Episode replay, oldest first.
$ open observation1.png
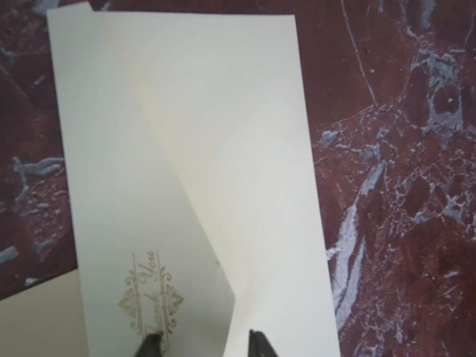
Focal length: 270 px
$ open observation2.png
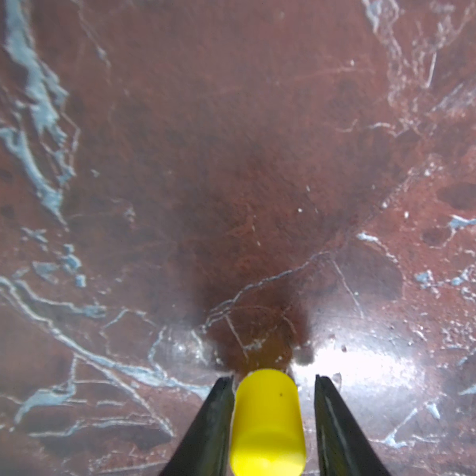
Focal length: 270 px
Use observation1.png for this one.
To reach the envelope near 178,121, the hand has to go left.
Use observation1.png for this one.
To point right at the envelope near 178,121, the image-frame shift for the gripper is up.
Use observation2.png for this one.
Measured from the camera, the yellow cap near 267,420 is 85 mm away.
